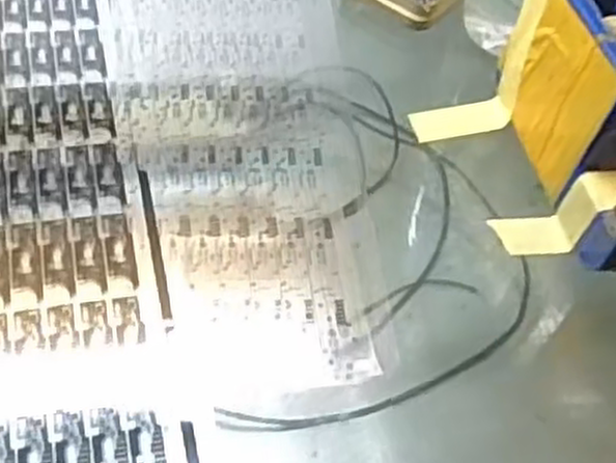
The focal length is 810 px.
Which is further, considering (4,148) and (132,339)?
(4,148)

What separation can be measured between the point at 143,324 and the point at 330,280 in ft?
0.27

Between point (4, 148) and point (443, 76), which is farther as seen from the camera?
point (443, 76)

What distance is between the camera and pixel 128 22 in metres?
0.43

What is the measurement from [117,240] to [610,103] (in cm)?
21.5

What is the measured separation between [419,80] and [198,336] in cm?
34.2

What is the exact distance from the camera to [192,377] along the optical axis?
1.023 ft

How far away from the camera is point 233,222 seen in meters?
0.36

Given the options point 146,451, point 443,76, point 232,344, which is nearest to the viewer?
point 146,451

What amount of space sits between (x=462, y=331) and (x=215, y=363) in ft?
0.91

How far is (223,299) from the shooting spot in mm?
336

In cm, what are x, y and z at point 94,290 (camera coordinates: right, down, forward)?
(-8.8, 2.3, 32.8)

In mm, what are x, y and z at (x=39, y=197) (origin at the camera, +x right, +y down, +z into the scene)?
(-120, -15, 352)

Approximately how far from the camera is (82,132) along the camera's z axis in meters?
0.38

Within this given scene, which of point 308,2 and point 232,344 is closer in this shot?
point 232,344

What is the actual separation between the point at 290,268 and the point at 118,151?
101mm

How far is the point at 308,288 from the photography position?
0.34 m

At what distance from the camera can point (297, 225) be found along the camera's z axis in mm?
364

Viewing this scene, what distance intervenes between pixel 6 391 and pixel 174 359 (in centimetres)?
6.3

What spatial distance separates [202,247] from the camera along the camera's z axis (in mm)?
350

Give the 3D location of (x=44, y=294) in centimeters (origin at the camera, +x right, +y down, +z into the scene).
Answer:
(-10.7, 2.5, 32.3)

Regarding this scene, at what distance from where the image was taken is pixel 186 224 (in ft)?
1.17

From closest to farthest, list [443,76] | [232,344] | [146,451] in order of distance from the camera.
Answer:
[146,451] → [232,344] → [443,76]
